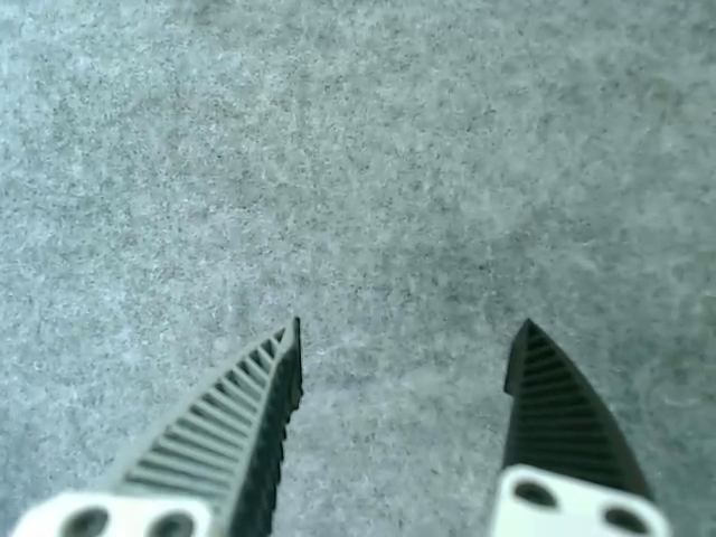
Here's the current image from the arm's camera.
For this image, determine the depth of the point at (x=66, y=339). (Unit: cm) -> About 20.9 cm
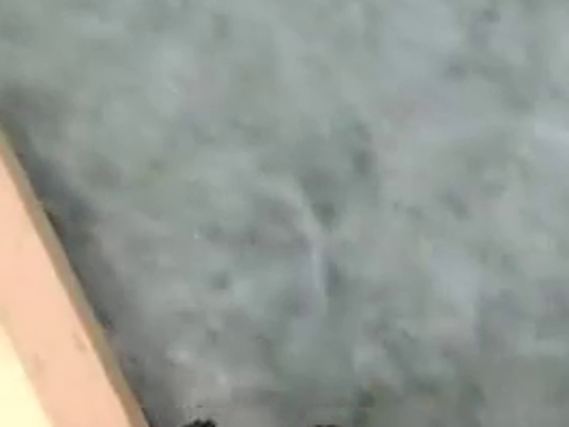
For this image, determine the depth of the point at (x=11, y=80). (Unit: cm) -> About 13.4 cm
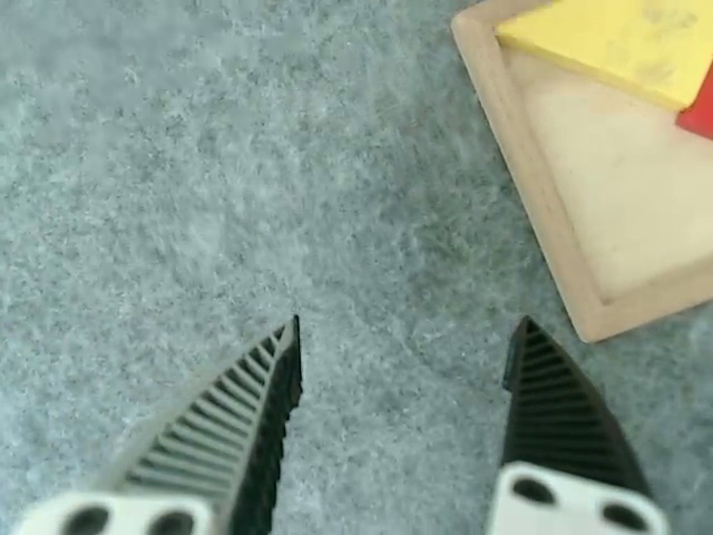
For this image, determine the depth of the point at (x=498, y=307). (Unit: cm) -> About 18.0 cm
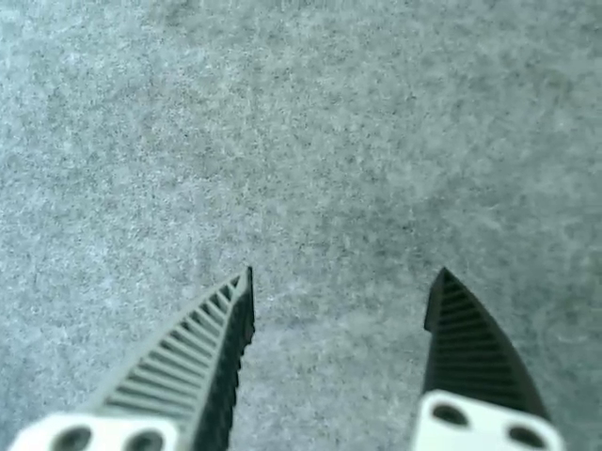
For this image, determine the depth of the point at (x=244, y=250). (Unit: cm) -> About 19.9 cm
